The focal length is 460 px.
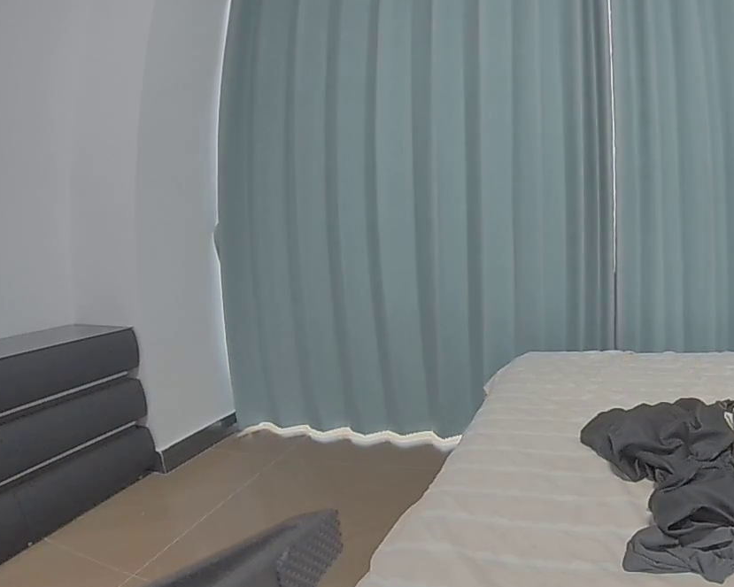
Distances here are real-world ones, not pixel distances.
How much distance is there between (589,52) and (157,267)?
5.989 ft

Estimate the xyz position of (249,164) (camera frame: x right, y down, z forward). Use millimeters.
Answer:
(-522, -540, 2024)

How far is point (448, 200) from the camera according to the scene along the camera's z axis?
170.4cm

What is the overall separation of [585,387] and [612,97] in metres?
1.095

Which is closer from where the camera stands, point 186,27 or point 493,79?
point 493,79

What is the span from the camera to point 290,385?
206.9cm

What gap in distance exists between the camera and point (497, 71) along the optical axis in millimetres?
1585

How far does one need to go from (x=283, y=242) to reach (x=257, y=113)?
22.24 inches

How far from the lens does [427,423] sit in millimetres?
1868

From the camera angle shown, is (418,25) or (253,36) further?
(253,36)

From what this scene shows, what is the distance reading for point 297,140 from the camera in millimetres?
1933

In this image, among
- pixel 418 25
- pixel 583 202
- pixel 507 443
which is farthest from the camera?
pixel 418 25

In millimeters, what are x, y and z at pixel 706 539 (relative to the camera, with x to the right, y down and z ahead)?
(351, 287, 373)

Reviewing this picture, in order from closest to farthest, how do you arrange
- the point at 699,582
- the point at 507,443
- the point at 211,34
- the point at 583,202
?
the point at 699,582 → the point at 507,443 → the point at 583,202 → the point at 211,34

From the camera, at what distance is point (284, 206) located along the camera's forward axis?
1.980 metres

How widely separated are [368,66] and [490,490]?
1.672m

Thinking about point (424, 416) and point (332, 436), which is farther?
point (332, 436)

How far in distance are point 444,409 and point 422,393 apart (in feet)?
0.377

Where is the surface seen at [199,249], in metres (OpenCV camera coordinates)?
(-0.715, -0.181, 2.025)

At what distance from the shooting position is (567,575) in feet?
1.388

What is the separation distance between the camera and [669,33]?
4.300 ft

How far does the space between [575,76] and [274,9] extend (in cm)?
136.0

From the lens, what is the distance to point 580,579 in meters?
0.410
